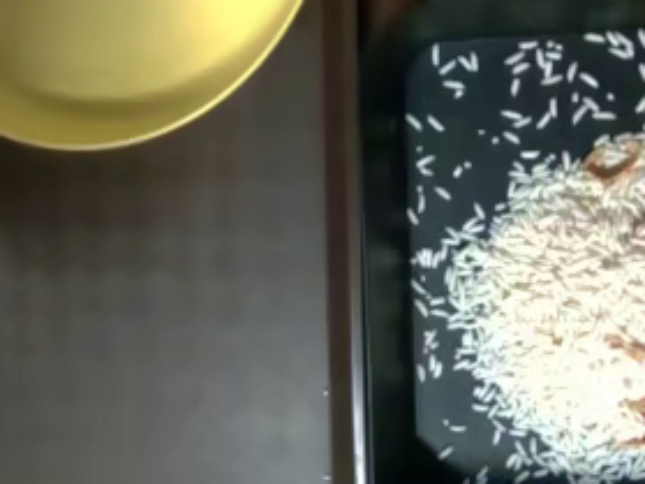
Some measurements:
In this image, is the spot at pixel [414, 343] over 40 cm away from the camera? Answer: no
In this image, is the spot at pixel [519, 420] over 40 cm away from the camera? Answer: no
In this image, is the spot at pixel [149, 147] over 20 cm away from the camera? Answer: yes
